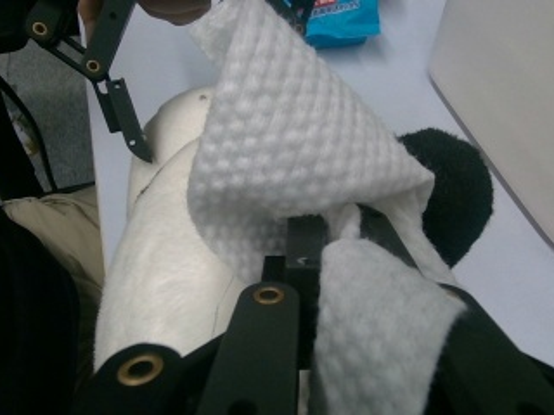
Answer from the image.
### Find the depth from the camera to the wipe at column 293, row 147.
92 mm

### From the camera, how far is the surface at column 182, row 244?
122 mm

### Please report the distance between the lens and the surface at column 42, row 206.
427 mm

